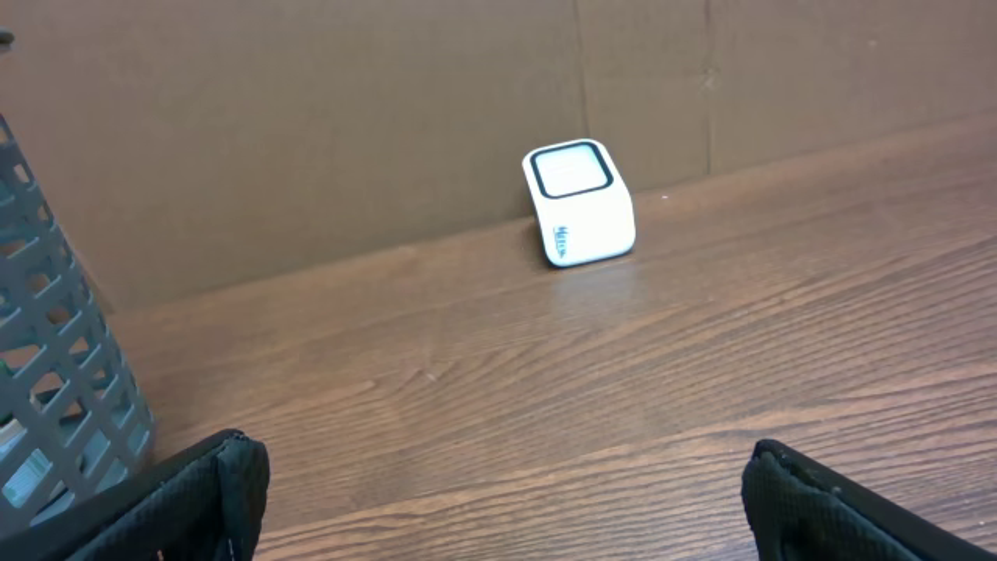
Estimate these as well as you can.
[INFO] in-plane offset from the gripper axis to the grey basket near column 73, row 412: left 233 mm, down 112 mm
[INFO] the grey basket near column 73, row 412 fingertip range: 296 mm
